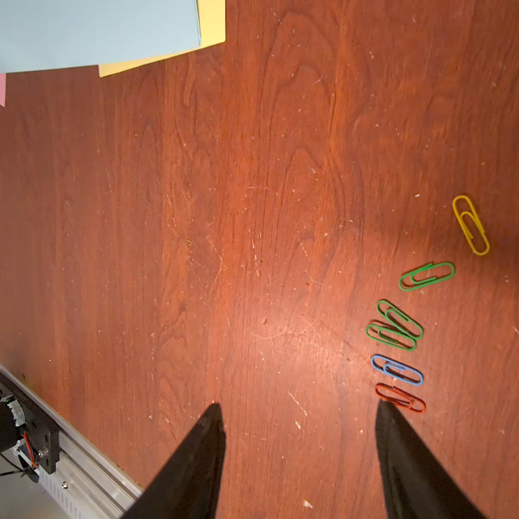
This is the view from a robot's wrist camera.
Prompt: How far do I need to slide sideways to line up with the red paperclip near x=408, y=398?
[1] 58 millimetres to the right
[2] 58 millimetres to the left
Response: 1

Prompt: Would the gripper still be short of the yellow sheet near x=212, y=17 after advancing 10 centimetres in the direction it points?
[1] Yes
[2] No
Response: 1

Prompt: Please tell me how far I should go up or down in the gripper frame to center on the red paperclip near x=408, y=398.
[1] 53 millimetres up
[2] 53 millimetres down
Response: 2

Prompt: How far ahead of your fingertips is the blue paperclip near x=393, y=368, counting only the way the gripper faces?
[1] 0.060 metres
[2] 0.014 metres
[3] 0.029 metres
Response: 1

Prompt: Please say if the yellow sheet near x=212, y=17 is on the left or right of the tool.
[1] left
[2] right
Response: 1

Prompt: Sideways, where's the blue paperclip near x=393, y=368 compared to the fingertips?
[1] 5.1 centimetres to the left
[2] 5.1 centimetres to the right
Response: 2

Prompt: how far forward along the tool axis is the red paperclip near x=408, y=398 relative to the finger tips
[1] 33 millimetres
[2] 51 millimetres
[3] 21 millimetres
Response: 2

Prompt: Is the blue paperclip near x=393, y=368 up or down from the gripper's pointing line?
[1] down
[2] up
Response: 1

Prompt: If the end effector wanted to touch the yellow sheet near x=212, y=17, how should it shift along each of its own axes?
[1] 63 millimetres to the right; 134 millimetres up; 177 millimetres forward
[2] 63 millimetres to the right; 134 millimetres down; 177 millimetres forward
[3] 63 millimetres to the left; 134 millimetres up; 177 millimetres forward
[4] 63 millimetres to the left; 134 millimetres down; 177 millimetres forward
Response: 3

